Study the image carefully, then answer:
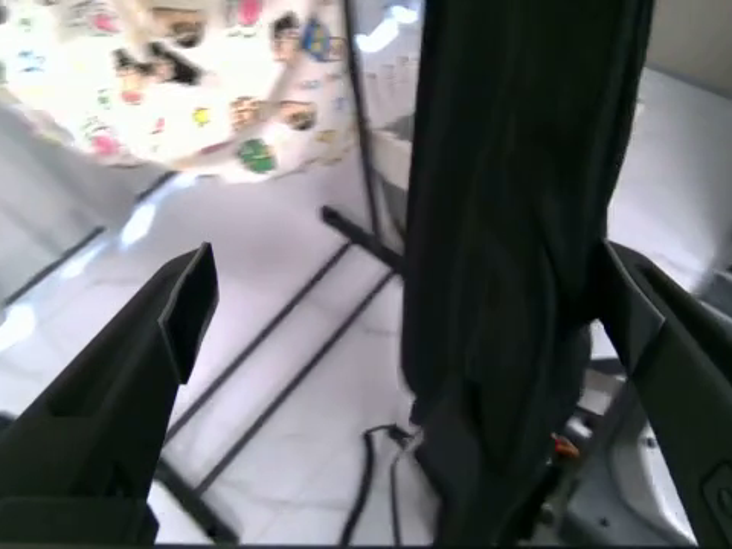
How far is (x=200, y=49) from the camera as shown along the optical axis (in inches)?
20.16

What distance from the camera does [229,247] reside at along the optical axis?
132.6cm

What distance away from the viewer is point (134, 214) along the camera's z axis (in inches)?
55.25

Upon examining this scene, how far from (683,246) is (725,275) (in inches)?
38.07

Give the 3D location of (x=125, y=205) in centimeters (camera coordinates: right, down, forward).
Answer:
(-68.1, -19.6, 138.6)

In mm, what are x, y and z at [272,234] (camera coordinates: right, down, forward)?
(-254, -108, 1337)

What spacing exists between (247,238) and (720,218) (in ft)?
4.011

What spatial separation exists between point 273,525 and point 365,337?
0.446 metres

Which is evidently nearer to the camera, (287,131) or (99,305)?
(287,131)

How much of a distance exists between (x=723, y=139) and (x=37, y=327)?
6.298 feet

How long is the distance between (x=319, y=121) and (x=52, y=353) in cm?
103.6

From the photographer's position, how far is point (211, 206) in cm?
139.4

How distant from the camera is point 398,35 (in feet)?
5.489

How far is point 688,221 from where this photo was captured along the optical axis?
126.2cm

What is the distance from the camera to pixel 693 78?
146.8 centimetres

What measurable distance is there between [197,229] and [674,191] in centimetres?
128.4

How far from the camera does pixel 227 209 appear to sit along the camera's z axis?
4.549 ft

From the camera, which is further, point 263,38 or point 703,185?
point 703,185

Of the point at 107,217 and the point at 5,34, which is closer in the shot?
the point at 5,34

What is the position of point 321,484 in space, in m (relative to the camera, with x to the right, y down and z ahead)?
(-0.094, 0.441, 1.031)

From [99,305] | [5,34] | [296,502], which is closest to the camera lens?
[5,34]

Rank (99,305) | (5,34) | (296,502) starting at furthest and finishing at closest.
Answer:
(99,305), (296,502), (5,34)

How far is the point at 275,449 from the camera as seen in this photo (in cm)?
107.1
